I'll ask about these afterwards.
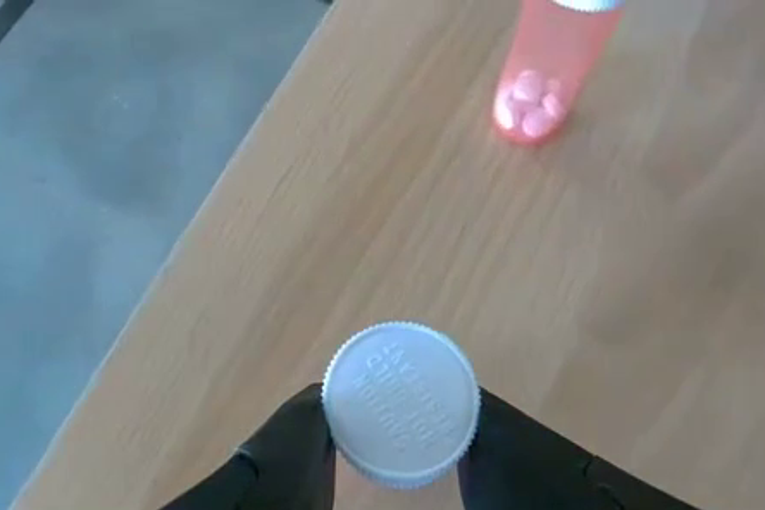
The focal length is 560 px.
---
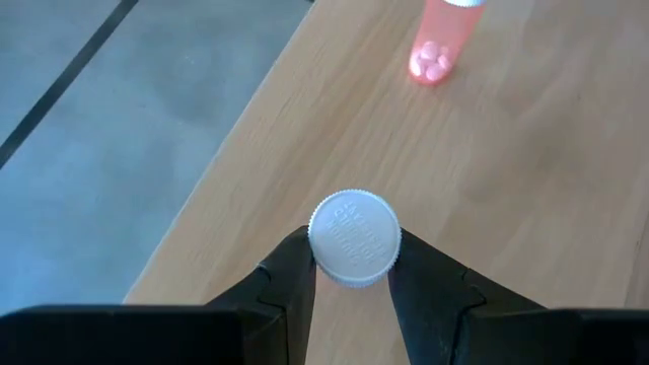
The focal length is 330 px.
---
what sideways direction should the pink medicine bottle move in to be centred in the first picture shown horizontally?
left
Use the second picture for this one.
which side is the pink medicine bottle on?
right
